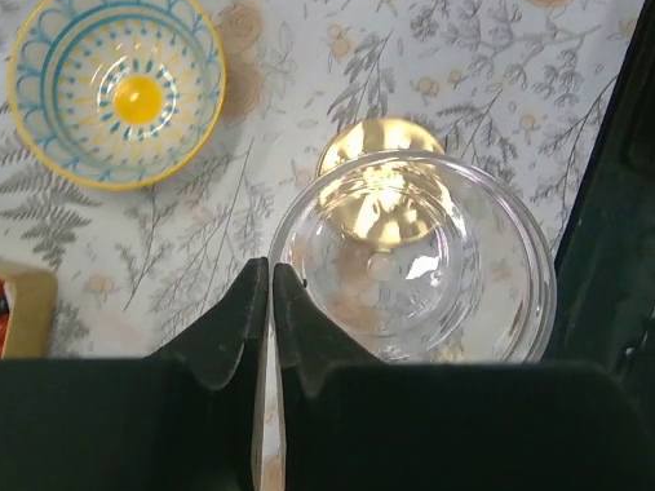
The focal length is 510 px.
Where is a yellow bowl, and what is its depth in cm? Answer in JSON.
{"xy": [118, 70], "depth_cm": 32.2}
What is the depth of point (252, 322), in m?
0.10
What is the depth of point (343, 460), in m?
0.03
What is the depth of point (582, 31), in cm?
32.6
